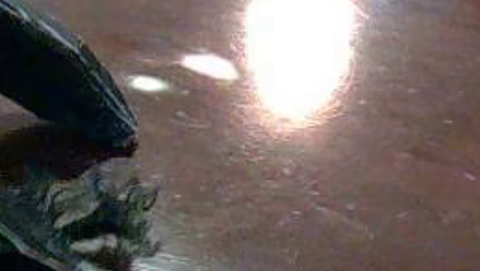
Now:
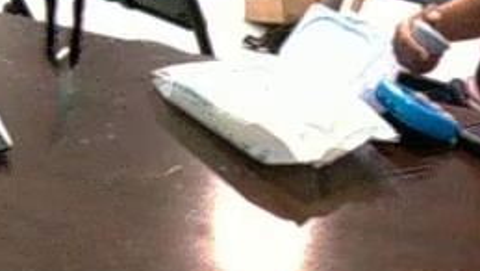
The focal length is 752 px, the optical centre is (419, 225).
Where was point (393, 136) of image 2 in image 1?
out of view
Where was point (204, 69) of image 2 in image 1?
out of view
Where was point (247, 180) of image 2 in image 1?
out of view
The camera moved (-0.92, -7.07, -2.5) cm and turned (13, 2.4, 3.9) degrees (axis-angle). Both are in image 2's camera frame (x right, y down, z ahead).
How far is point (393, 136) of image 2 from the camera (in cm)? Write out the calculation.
Same point in image 1: out of view, so can't triangulate
Estimated depth: about 48.7 cm
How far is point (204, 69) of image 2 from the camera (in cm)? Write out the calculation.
Same point in image 1: out of view, so can't triangulate
Estimated depth: about 50.6 cm
